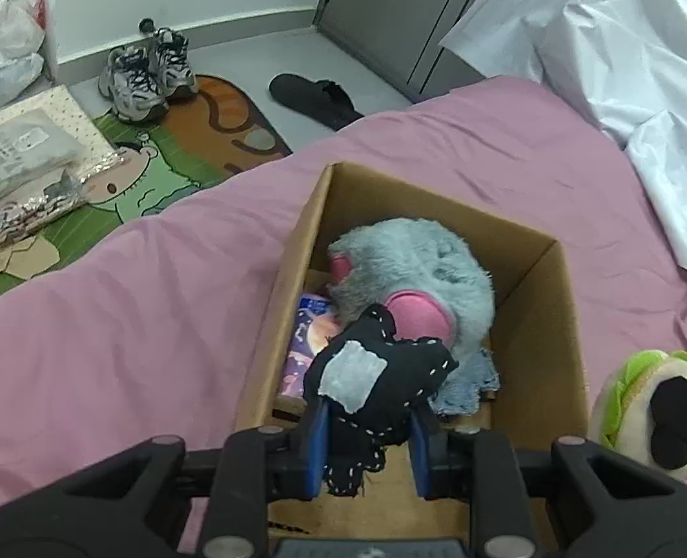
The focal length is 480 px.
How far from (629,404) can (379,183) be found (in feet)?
0.595

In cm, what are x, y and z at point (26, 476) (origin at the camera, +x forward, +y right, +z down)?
(19.6, -16.8, 10.1)

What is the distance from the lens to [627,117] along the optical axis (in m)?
0.613

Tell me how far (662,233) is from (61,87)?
4.129ft

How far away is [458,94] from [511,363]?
1.267 feet

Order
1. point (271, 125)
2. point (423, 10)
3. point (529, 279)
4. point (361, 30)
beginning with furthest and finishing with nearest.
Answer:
point (361, 30) > point (423, 10) > point (271, 125) > point (529, 279)

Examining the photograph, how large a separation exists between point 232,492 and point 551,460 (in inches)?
2.54

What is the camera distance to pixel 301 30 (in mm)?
1483

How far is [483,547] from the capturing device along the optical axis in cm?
5.8

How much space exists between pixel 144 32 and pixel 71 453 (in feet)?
3.901

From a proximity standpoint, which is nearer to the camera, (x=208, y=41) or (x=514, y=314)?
(x=514, y=314)

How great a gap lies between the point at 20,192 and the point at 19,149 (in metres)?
0.110

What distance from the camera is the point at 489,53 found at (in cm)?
75.4

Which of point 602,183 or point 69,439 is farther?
point 602,183

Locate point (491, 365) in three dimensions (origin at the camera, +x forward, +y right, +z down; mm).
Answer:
(296, 95, 55)

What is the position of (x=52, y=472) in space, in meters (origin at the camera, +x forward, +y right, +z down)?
(0.203, -0.154, 0.099)

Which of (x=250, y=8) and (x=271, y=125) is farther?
(x=250, y=8)

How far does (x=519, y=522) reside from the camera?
0.063m

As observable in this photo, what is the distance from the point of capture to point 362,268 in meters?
0.249

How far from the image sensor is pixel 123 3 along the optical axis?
3.209ft

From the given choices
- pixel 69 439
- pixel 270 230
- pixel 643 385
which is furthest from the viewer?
pixel 270 230

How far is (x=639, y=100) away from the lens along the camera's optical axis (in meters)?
0.630

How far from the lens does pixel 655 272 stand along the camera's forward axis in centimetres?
45.9
